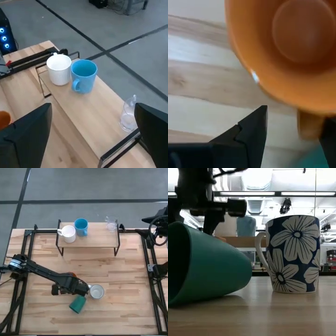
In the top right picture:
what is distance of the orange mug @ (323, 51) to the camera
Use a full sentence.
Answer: The camera is separated from the orange mug @ (323, 51) by 14.1 centimeters.
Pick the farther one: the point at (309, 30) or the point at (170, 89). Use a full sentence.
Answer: Of the two, the point at (309, 30) and the point at (170, 89), the farther is the point at (170, 89).
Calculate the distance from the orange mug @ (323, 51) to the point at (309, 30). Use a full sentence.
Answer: The orange mug @ (323, 51) and the point at (309, 30) are 2.5 centimeters apart.
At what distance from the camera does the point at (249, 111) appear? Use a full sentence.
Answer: The point at (249, 111) has a depth from the camera of 17.9 centimeters.
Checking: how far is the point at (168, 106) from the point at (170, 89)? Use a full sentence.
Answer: The estimated distance from the point at (170, 89) to the point at (168, 106) is 2.2 centimeters.
